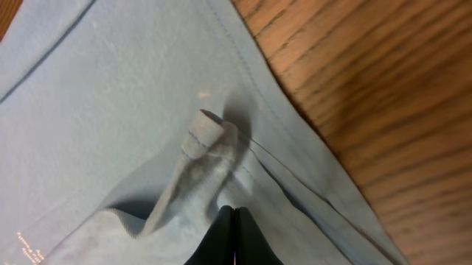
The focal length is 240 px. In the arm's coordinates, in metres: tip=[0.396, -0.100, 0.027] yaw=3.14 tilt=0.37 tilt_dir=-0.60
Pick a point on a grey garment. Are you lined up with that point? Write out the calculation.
Grey garment: at (140, 62)
Spot straight below the gripper: (253, 184)
Offset right in the image ≈ -0.068 m
Offset up in the image ≈ 0.063 m
Image right, in the arm's axes = (cos(yaw), sin(yaw)) = (cos(3.14), sin(3.14)) = (-1.000, 0.002)
Image up, in the arm's axes = (-sin(yaw), cos(yaw)) = (-0.002, -1.000)
Move = offset right × image right + offset up × image up = -0.068 × (-1.000, 0.002) + 0.063 × (-0.002, -1.000) = (0.068, -0.063) m
Target = tip + move = (0.396, -0.100) + (0.068, -0.063) = (0.464, -0.163) m
Distance to move = √(0.068² + (-0.063)²) = 0.093 m
Lined up (within 0.02 m)? 0.093 ≥ 0.02, so no
